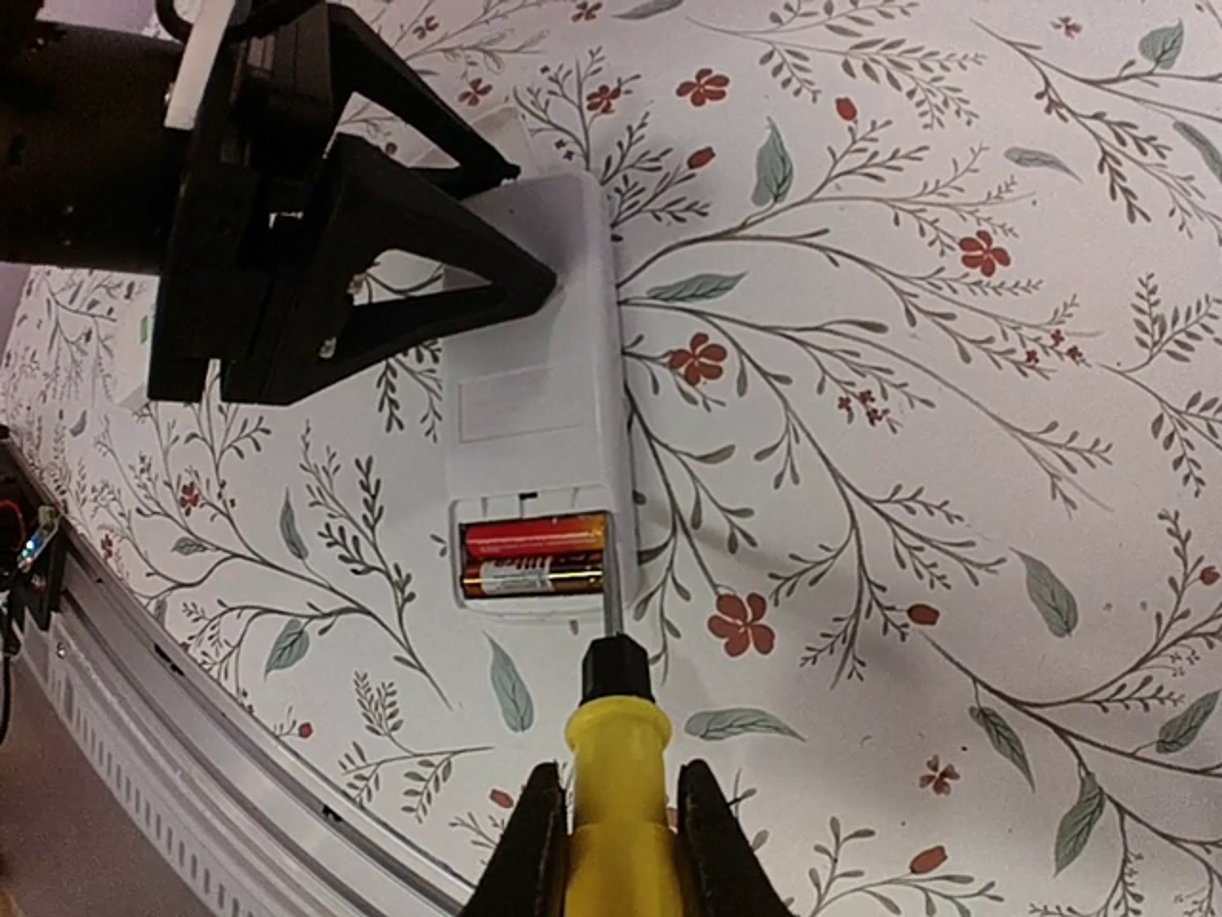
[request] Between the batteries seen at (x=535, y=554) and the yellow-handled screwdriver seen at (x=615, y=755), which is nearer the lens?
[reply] The yellow-handled screwdriver
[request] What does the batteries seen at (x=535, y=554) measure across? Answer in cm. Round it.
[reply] 2 cm
